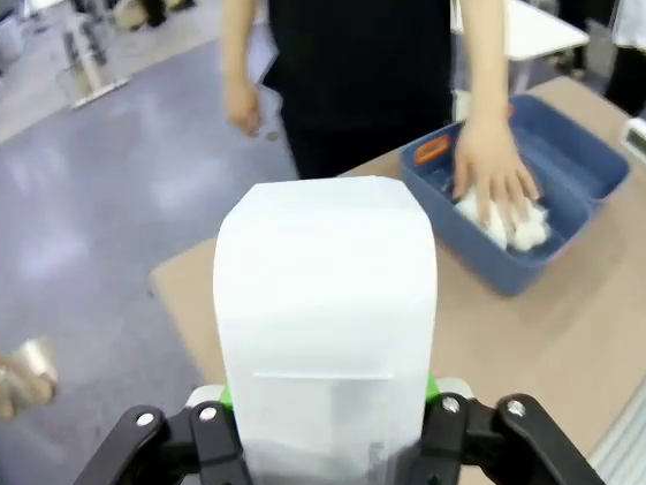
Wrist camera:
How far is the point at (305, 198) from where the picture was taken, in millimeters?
102 millimeters or so.
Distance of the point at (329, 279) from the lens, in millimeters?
It's about 83 millimeters away.
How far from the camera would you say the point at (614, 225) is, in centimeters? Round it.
Somewhere near 65 centimeters.
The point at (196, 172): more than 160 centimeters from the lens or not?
yes
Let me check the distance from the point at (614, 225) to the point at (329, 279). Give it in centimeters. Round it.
My estimate is 79 centimeters.
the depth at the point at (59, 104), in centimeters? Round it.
About 266 centimeters from the camera.
